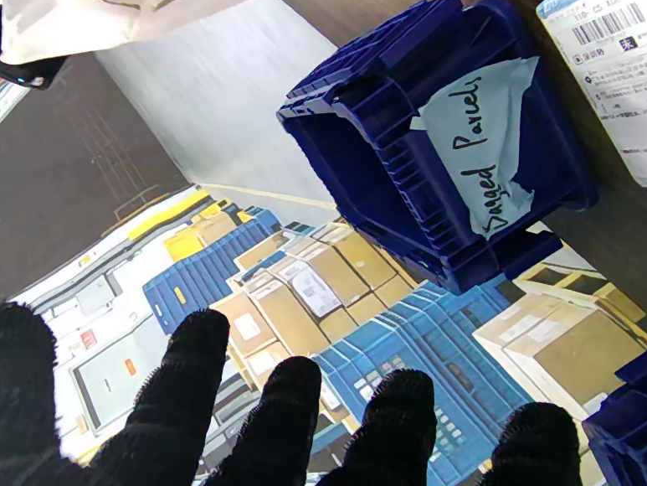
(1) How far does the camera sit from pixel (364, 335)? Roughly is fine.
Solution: About 22 inches
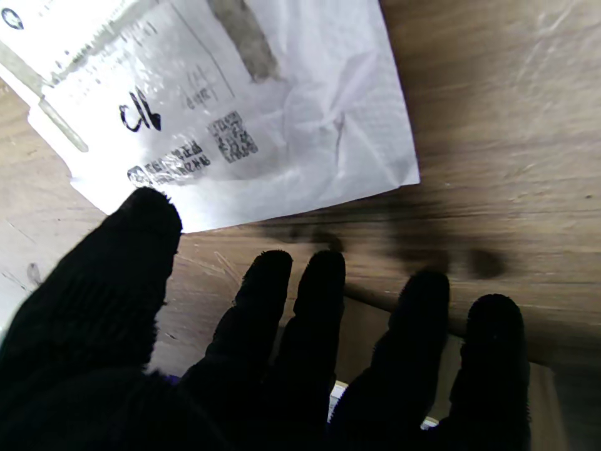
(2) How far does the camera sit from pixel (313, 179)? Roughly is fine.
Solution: About 5 inches
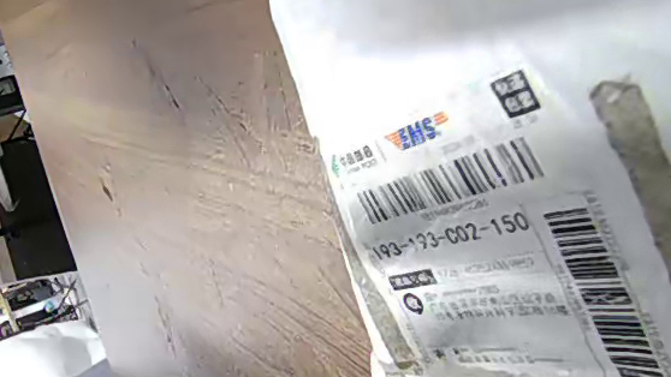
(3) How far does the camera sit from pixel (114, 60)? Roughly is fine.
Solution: About 17 inches
